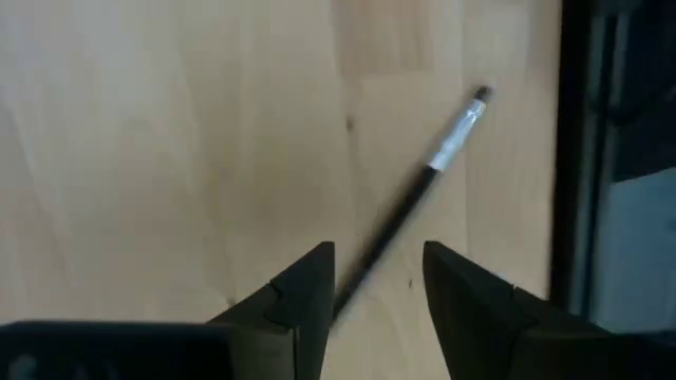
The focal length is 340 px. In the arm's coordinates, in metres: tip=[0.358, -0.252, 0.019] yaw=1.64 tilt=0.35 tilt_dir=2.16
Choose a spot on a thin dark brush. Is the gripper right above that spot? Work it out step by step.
Thin dark brush: pixel (428, 185)
Spot straight below the gripper: (351, 234)
Offset right in the picture ≈ 0.031 m
Offset up in the picture ≈ 0.018 m
Picture right, in the arm's axes = (cos(yaw), sin(yaw)) = (cos(1.64), sin(1.64)) = (-0.069, 0.998)
Picture up, in the arm's axes = (-sin(yaw), cos(yaw)) = (-0.998, -0.069)
Move = offset right · picture right + offset up · picture up = 0.031 · (-0.069, 0.998) + 0.018 · (-0.998, -0.069) = (-0.020, 0.030) m
New position = tip + move = (0.358, -0.252) + (-0.020, 0.030) = (0.338, -0.222) m
Length of the move = √((-0.020)² + 0.030²) = 0.036 m
Lined up (within 0.02 m)? 0.036 ≥ 0.02, so no
